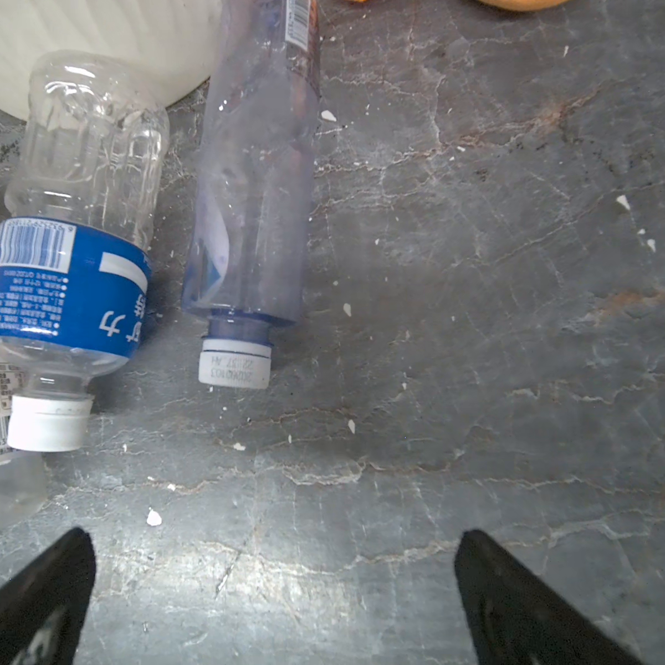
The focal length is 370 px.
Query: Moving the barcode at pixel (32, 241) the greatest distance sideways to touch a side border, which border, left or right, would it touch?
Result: right
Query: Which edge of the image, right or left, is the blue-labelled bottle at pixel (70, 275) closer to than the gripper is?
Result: left
